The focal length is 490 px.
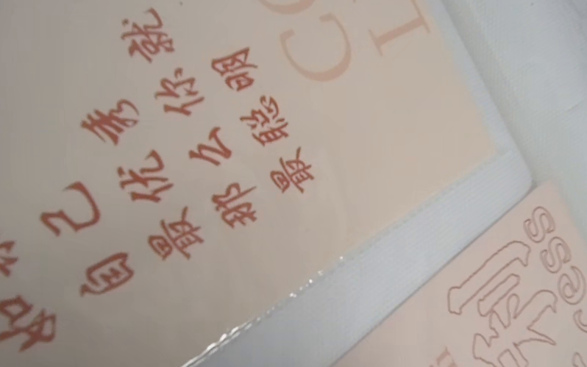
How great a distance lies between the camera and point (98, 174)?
0.10 meters

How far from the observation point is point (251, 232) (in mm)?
114

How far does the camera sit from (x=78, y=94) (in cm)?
10.2

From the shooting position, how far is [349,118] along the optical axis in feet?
0.43

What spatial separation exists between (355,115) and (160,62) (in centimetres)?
5.2

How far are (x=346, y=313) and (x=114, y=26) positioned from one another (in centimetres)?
8.2

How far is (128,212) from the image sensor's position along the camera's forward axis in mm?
102

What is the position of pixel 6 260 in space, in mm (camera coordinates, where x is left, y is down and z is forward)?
(53, 14, 91)

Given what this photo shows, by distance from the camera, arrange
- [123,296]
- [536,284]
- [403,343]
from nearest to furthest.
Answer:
[123,296] → [403,343] → [536,284]

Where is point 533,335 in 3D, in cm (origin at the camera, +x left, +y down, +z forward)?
(-7.2, 4.3, 14.8)

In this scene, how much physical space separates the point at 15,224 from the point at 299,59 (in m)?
0.07

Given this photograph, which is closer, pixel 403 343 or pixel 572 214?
pixel 403 343

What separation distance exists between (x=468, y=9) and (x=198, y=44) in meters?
0.10

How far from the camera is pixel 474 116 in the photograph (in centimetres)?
15.4

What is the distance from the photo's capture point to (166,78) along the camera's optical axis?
4.38 inches

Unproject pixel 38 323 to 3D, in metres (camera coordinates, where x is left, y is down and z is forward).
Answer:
(0.048, 0.025, 0.092)

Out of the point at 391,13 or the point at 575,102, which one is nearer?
the point at 391,13

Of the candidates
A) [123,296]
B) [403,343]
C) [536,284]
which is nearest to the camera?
[123,296]

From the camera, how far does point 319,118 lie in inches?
5.03

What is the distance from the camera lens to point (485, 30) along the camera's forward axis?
0.17 m

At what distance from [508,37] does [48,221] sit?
0.15 m

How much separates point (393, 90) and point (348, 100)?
16 mm

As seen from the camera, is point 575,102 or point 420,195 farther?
point 575,102
